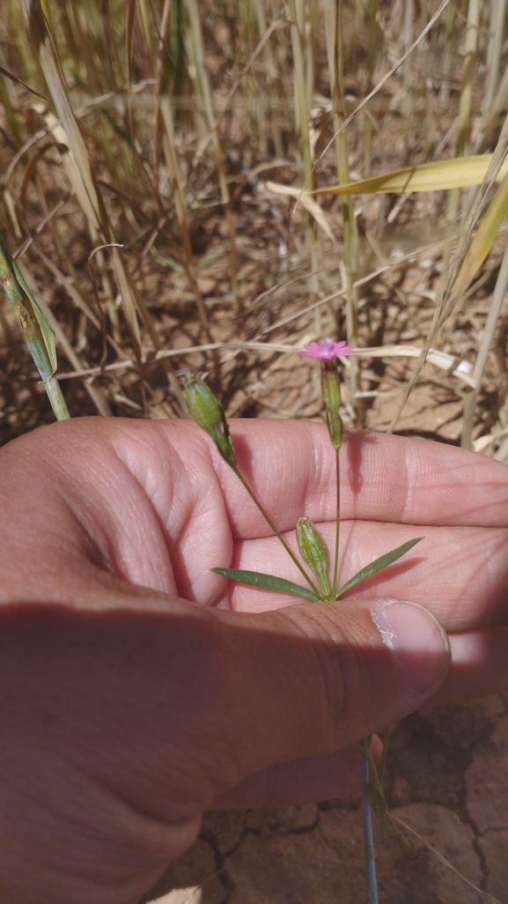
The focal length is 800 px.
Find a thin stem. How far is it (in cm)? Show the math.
Position in the image: (337, 525)
Endpoints: (334, 597), (339, 449)
Size in pixels = √((339 - 334)² + (597 - 449)²) = 148 px
Actual size ≈ 3.0 cm
Depth = focal length · actual size / size in pixels = 800 · 3.0 / 148 = 16.2 cm
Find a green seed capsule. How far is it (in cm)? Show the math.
Position in the image: (209, 416)
Endpoints: (188, 375), (235, 466)
Size in pixels = √((235 - 188)² + (466 - 375)²) = 102 px
Actual size ≈ 1.9 cm
Depth = focal length · actual size / size in pixels = 800 · 1.9 / 102 = 14.9 cm
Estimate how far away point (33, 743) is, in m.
0.122
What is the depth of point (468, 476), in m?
0.202
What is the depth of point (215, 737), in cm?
13.2
